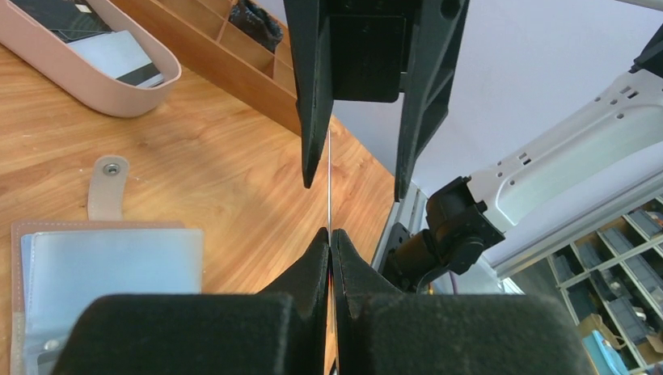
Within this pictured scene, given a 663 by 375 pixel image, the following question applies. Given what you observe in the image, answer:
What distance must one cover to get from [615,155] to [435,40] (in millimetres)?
290

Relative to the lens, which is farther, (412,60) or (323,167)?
(323,167)

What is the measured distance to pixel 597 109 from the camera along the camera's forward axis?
0.330 m

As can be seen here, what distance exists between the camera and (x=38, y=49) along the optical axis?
0.901ft

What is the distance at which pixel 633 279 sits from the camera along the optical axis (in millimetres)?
4086

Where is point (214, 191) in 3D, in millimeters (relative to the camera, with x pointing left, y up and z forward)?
(115, -5, 344)

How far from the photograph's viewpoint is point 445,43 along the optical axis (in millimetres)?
147

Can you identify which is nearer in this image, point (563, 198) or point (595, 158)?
point (595, 158)

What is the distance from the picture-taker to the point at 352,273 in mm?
94

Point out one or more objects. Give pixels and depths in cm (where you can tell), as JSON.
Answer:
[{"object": "credit card", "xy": [329, 169]}, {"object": "card holder", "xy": [108, 266], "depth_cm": 20.9}, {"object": "pink tray", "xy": [100, 96], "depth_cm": 29.2}]

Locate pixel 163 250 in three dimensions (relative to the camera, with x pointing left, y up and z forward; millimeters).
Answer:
(114, -43, 237)

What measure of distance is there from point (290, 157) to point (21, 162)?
0.953 feet

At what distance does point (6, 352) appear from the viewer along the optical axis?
17.6 centimetres

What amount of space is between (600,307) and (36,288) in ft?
17.802

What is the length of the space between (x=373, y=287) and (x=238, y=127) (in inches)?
15.41

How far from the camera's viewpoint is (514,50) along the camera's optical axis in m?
0.597

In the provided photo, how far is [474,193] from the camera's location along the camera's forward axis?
1.299 ft

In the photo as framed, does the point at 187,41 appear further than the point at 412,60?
Yes
